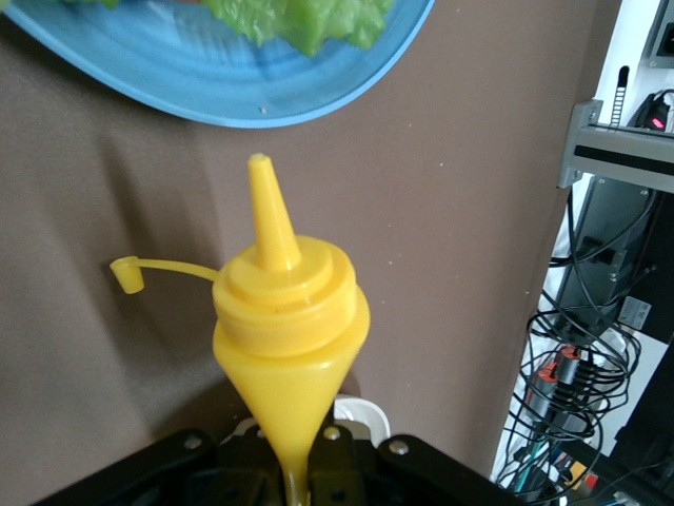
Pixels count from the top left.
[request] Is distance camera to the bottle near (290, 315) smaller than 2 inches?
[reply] no
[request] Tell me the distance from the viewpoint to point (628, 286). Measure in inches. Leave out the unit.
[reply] 21.4
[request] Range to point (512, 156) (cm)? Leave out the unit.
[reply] 33.1
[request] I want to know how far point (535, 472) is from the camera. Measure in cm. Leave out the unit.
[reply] 85.1
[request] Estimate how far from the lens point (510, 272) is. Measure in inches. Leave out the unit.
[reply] 16.4
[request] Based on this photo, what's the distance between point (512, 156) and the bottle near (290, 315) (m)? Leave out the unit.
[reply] 0.298
